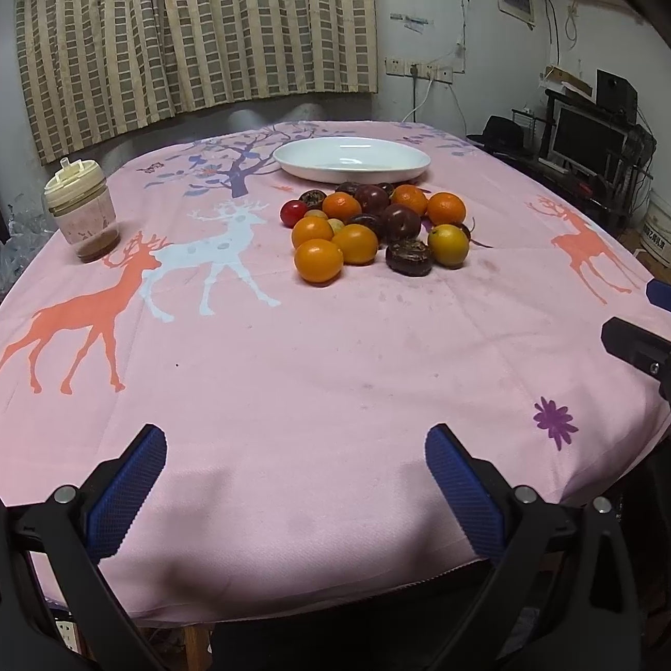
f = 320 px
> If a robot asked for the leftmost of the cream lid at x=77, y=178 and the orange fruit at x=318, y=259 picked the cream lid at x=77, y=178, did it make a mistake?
No.
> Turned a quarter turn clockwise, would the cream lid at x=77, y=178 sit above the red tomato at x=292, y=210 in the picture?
Yes.
